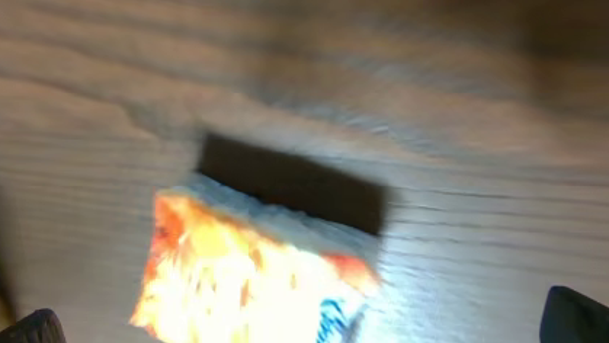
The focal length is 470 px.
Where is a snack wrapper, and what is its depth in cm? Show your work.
Pixel: (260, 284)
Opposite edges: (150, 254), (350, 323)
Span in pixels = √((350 − 150)² + (323 − 254)²) = 212 px
Physical span ≈ 6.7 cm
Depth = focal length × physical span ÷ span in pixels = 470 × 6.7 ÷ 212 = 14.9 cm
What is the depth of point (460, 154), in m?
0.150
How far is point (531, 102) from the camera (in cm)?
14.1
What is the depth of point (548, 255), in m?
0.151
